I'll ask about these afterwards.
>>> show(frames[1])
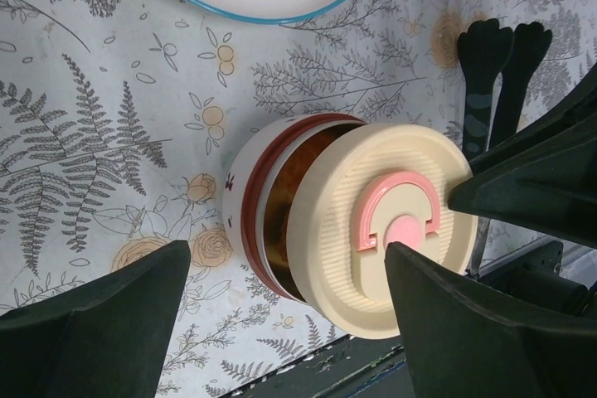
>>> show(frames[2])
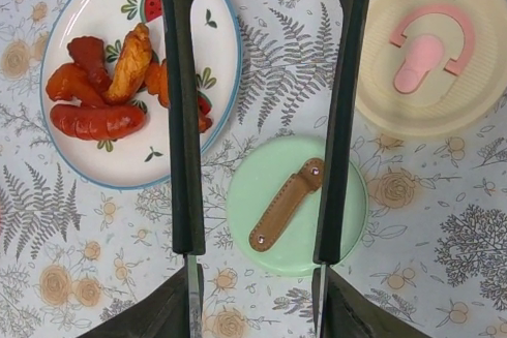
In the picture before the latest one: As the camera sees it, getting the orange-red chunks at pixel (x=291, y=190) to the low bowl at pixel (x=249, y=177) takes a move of 0.9 inches to the left, 0.3 inches up and 0.4 inches forward.
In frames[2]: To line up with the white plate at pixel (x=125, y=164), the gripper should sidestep left.
